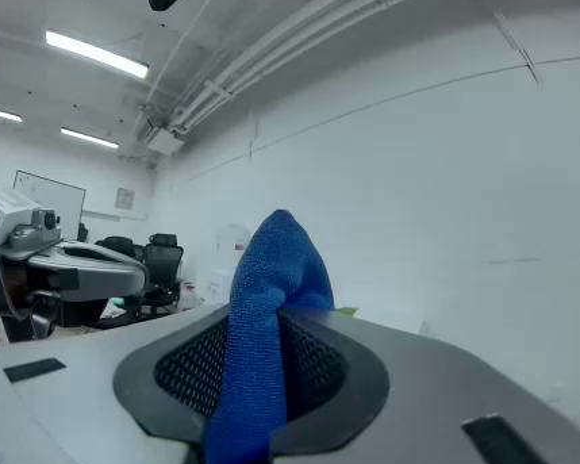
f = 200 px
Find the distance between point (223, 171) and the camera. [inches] 99.7 in
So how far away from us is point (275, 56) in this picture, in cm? 140.0 cm
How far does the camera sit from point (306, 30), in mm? 1137 mm
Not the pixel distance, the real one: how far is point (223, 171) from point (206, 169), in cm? 56.0 cm
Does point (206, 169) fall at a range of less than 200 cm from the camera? nope
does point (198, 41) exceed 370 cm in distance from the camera nope
